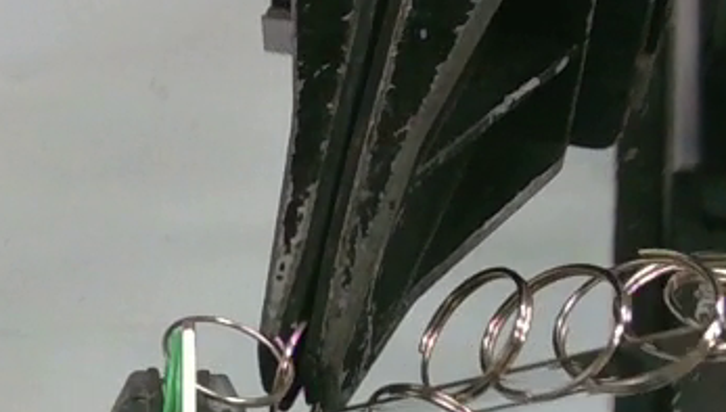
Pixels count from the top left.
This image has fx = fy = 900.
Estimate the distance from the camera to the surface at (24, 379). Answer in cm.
47.8 cm

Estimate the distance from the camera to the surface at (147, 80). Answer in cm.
58.9 cm

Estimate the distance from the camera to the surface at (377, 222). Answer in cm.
13.4 cm

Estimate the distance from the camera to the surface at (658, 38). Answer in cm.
17.9 cm

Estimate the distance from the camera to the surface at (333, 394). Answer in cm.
13.5 cm

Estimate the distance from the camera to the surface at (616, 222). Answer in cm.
48.0 cm

